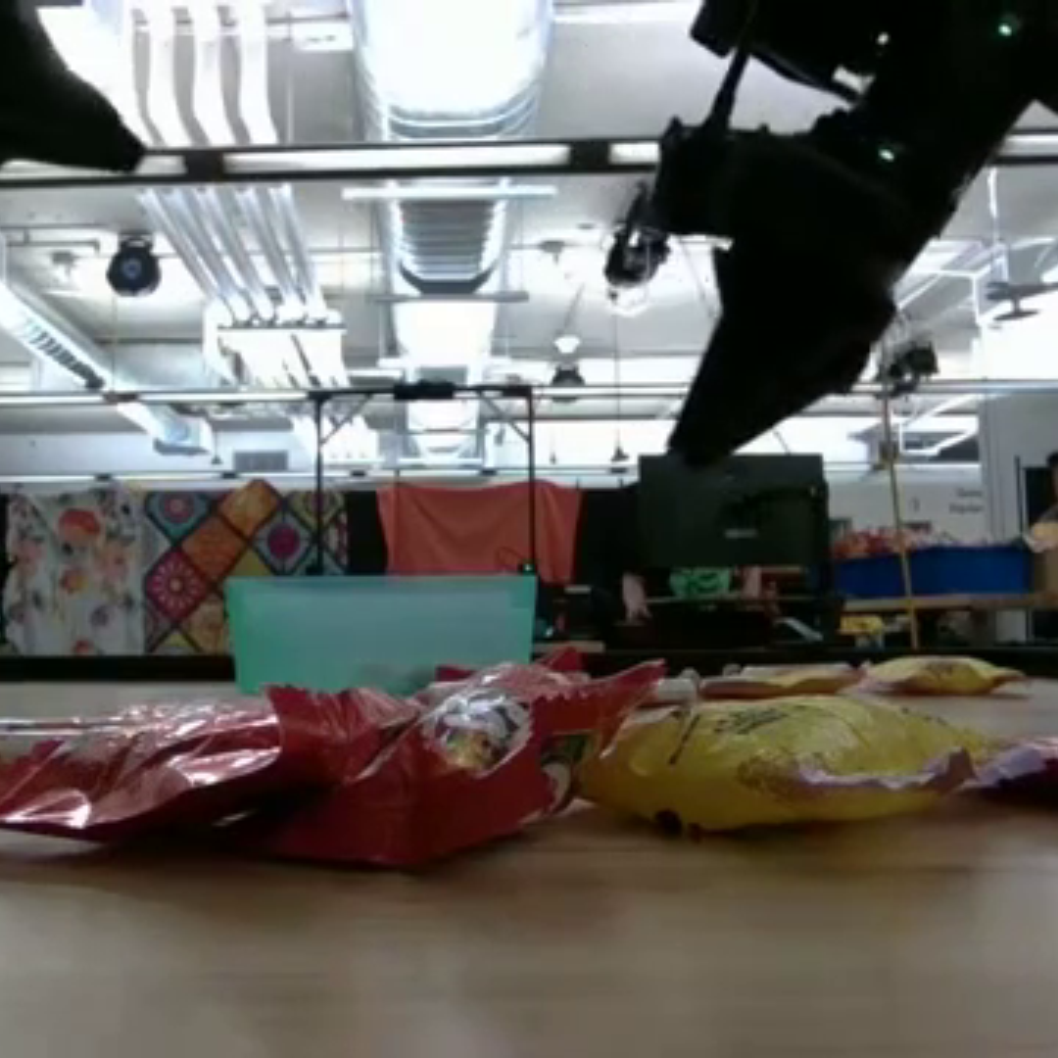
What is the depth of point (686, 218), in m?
0.43
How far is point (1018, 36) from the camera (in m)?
0.36
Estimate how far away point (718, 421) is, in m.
0.38
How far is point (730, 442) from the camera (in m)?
0.42
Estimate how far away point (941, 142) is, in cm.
36.3
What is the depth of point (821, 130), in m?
0.38
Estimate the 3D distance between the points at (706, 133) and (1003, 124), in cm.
11.2
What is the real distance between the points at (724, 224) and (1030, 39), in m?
0.12
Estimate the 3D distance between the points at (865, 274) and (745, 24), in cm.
14.2
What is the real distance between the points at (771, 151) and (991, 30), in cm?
12.3
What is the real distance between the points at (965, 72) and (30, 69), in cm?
33.3
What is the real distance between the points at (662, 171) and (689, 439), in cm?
11.6
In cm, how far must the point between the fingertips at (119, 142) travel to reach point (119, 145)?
0.8
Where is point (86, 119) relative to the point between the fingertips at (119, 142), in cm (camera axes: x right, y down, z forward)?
-0.6, -0.2, -1.4
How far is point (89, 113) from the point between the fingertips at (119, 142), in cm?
1.5
